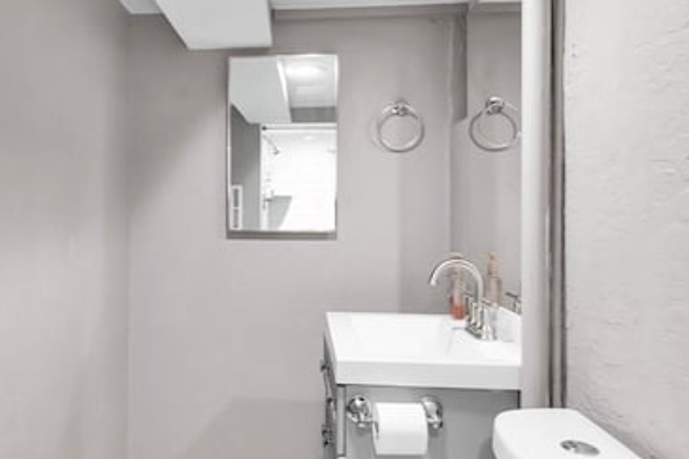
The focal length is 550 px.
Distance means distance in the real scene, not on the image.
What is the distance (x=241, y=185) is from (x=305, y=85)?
20.5 inches

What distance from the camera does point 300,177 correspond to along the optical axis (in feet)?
7.86

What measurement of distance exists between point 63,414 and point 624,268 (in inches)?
62.6

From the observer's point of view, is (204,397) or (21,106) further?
(204,397)

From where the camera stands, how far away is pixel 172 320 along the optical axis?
7.78 ft

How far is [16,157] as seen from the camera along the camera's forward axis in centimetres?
129

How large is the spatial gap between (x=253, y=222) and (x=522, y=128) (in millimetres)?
1226

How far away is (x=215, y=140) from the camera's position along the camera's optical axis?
93.2 inches

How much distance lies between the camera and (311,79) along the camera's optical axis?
2377 mm

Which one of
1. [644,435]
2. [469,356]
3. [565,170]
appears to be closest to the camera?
[644,435]

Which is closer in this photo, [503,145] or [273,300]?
[503,145]

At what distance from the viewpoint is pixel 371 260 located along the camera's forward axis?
244cm

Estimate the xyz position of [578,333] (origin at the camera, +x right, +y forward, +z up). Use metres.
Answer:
(0.54, 1.43, -0.24)

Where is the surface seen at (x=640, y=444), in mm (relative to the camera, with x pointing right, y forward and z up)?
(555, 1204, -412)

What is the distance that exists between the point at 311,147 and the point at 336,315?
2.50 feet

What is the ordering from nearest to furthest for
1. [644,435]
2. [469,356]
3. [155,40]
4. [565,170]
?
[644,435], [565,170], [469,356], [155,40]

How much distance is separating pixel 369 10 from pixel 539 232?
134 centimetres

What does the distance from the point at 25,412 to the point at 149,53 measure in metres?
1.59

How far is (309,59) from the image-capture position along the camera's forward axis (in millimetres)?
2369

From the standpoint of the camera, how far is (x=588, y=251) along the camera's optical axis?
1.39m

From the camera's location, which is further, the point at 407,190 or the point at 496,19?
the point at 407,190

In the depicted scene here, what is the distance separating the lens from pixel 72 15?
1.64 meters

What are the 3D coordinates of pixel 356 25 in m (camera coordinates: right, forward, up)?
(0.04, 2.39, 0.89)
